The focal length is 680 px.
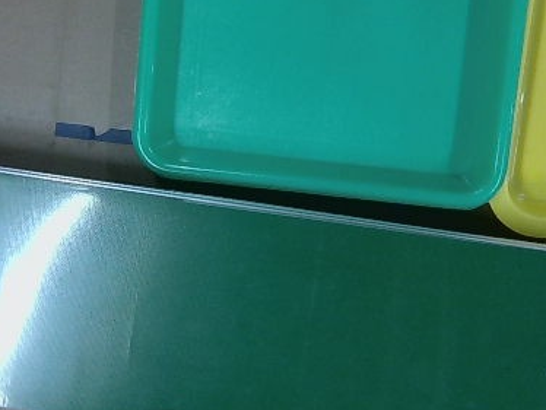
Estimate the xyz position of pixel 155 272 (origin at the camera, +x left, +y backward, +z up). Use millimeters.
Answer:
(72, -430, -41)

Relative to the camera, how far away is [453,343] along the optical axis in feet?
1.38

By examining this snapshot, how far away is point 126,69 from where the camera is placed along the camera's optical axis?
48.3cm

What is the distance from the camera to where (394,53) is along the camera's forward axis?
1.518 ft

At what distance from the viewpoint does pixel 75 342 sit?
0.44 metres

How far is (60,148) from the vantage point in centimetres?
49.5

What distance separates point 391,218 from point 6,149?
27.8 cm

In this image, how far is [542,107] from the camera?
46.2 cm

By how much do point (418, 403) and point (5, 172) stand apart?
0.29 metres

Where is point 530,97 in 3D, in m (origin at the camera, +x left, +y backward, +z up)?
(-0.180, -0.461, 0.076)

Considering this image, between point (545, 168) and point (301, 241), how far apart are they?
188 mm

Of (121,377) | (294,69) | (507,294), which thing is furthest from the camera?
(294,69)

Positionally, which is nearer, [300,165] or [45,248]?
[45,248]

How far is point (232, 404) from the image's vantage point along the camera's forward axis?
17.22 inches

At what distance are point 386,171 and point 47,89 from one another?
24.5 centimetres

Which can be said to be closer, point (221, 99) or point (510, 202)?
point (510, 202)

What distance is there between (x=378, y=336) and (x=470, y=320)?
0.191 ft

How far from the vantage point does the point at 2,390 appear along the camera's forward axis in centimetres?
44.9

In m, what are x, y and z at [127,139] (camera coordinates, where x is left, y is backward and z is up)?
(0.103, -0.491, 0.047)

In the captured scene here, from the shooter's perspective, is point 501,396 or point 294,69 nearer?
point 501,396

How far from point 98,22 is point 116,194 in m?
0.14

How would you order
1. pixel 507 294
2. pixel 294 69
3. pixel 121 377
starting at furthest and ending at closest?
pixel 294 69, pixel 121 377, pixel 507 294

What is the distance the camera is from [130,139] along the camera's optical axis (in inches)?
19.30
